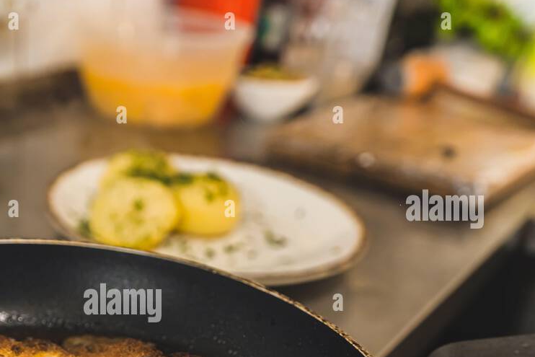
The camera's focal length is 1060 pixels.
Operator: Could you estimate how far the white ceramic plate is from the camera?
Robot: The depth is 881 millimetres.
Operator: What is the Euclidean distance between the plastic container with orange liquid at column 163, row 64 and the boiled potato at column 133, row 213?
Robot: ~312 millimetres
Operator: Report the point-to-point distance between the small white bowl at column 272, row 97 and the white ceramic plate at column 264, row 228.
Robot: 340 millimetres or so.
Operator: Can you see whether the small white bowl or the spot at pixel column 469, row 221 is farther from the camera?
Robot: I'd go with the small white bowl.
